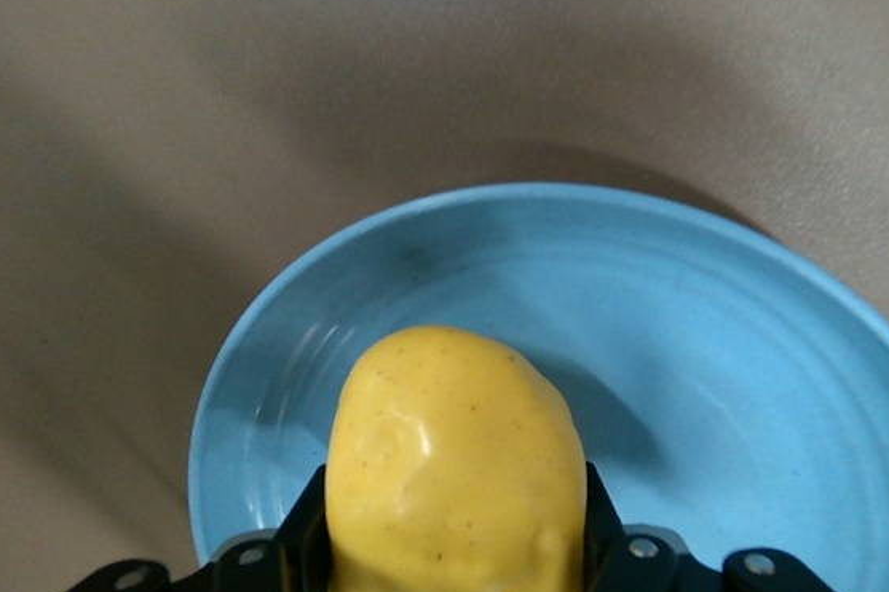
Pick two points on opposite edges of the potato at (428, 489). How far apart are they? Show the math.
Actual size ≈ 5.2 cm
Endpoints: (326, 489), (586, 489)
Size in the image = 586 - 326 = 260 px
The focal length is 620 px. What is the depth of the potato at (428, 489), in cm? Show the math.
Depth = focal length · actual size / size in the image = 620 · 5.2 / 260 = 12.4 cm
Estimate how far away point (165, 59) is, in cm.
16.2
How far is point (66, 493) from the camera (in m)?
0.210
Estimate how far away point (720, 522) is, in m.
0.152
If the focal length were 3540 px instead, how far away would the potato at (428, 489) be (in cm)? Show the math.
Depth = focal length · actual size / size in the image = 3540 · 5.2 / 260 = 70.8 cm
